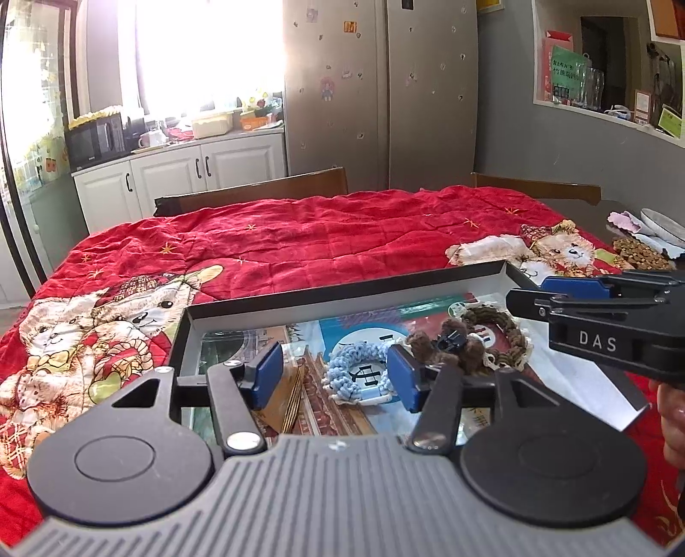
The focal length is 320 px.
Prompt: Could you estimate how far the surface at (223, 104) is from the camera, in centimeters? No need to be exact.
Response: 170

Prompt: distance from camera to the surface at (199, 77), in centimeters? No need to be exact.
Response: 168

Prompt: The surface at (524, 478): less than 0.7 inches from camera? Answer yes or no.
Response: no

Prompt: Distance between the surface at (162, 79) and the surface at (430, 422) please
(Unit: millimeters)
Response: 2395

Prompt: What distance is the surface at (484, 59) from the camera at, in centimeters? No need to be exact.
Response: 119

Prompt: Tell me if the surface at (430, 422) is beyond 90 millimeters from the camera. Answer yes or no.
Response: no

